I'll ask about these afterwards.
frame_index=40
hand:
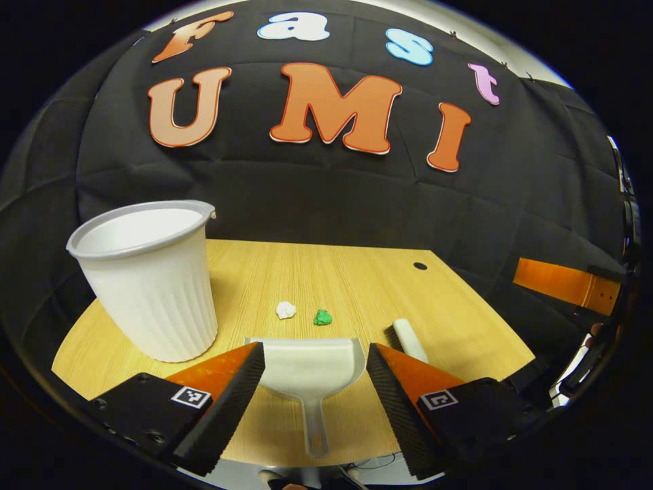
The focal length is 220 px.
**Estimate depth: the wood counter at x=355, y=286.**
around 52.1 cm

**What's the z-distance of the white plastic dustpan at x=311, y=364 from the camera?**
around 28.7 cm

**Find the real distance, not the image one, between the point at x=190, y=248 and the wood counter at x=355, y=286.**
around 40.5 cm

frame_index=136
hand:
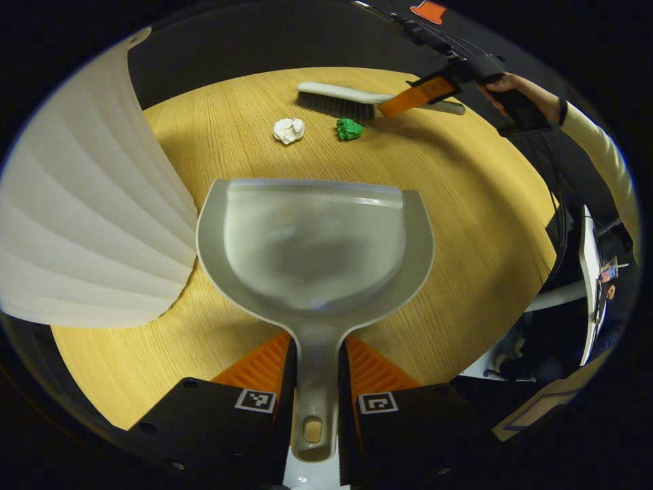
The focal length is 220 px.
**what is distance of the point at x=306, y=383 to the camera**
around 9.9 cm

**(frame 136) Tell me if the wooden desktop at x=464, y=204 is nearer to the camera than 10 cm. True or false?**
false

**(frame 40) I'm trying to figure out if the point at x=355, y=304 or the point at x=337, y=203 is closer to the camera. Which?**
the point at x=355, y=304

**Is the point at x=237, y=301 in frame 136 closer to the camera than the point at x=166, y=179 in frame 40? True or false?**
true

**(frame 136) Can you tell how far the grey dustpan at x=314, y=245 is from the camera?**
around 17.0 cm

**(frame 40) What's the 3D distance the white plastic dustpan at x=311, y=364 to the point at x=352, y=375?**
around 6.6 cm

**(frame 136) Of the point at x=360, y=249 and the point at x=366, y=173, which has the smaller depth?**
the point at x=360, y=249

